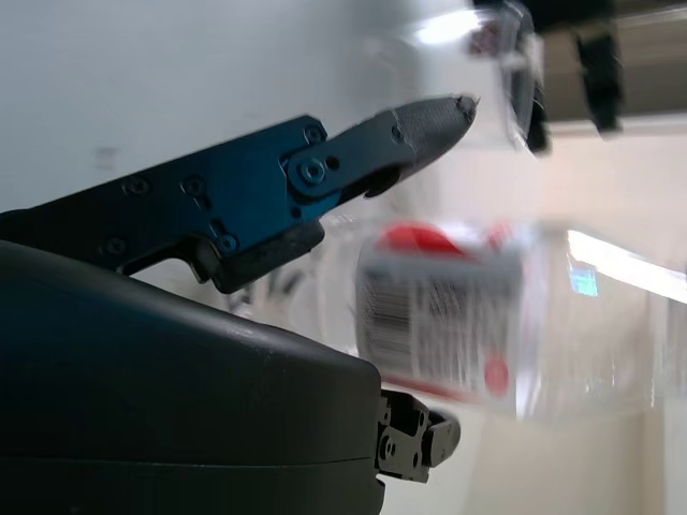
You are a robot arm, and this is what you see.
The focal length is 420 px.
Judging by eye, point 594,74 is 31.3 centimetres from the camera.
Judging by eye, point 616,103 is 32.0 centimetres from the camera.
Judging by eye, point 605,114 is 32.4 centimetres from the camera.
The straight-line distance between point 594,74 and point 616,103 is 2.9 centimetres.
